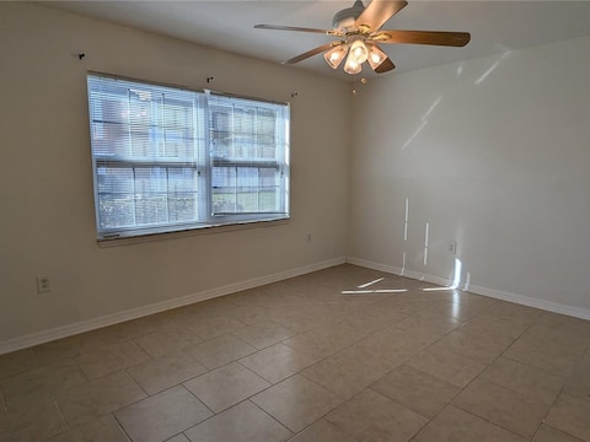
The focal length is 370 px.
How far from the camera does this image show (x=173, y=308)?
11.0 ft

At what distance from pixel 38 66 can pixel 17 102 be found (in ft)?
0.95

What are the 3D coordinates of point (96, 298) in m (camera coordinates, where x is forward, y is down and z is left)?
(2.94, 0.63, 1.59)

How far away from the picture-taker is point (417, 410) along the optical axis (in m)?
1.97

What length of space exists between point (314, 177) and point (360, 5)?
257 centimetres

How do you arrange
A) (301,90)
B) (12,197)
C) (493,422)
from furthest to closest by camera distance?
(301,90) → (12,197) → (493,422)

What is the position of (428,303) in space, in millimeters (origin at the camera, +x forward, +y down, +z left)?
(3535, 797, -1282)

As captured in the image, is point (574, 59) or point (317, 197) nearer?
point (574, 59)

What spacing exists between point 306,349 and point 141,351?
116 cm

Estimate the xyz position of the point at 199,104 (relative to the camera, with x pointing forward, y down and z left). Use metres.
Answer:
(3.42, -1.08, 0.89)

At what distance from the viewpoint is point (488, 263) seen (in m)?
3.76

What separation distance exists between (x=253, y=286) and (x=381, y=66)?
8.29 ft

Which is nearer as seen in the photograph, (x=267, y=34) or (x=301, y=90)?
(x=267, y=34)

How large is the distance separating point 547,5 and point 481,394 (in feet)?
8.43

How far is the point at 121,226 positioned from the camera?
3052 mm

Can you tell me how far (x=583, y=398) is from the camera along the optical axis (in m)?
2.10

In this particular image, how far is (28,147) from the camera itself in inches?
100

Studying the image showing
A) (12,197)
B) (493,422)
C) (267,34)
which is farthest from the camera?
(267,34)

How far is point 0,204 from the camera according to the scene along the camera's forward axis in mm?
2466

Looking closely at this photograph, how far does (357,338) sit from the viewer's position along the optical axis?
2818 mm

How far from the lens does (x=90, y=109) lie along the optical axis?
110 inches

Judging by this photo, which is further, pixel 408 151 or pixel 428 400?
pixel 408 151

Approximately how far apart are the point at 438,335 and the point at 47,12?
368 centimetres
